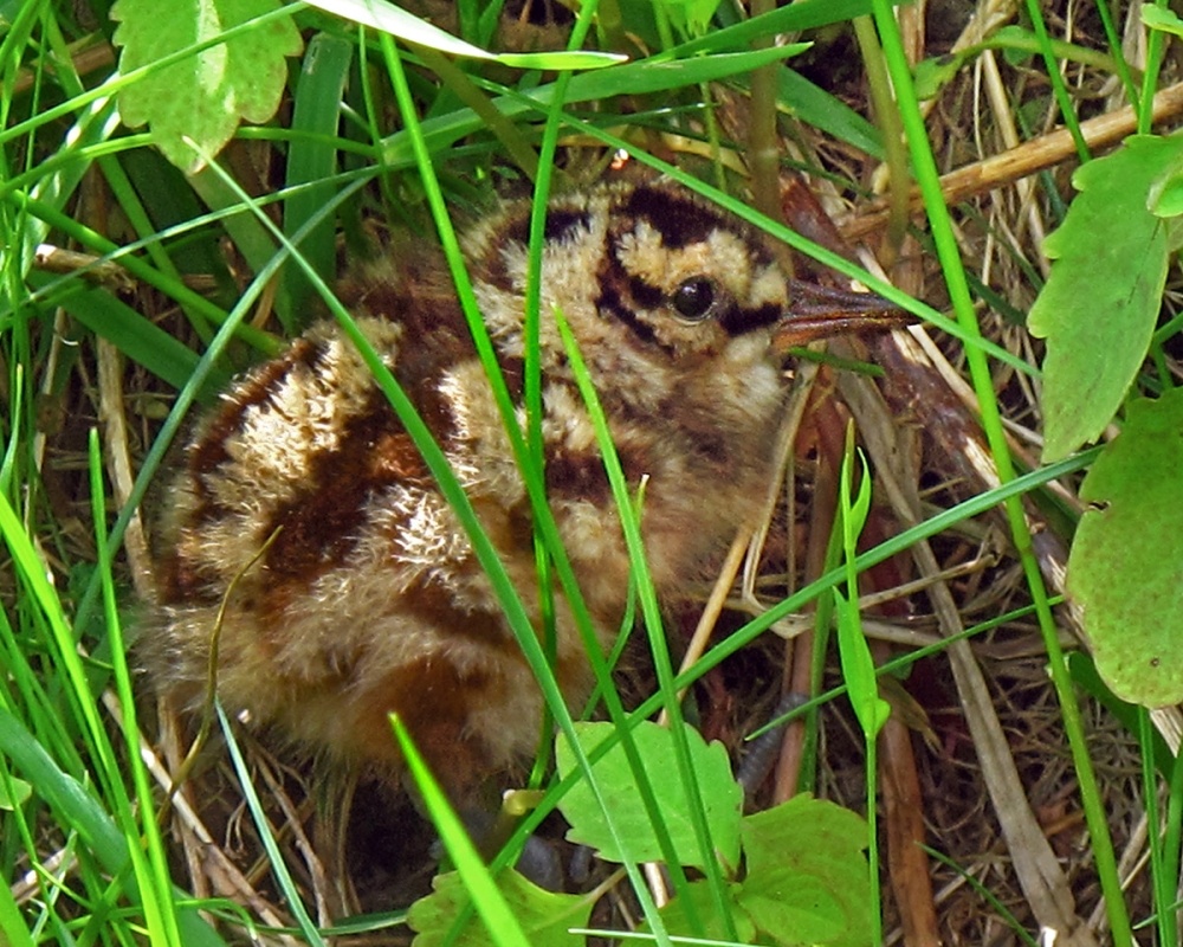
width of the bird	5 centimeters
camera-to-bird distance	26 centimeters
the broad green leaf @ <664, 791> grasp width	2 centimeters
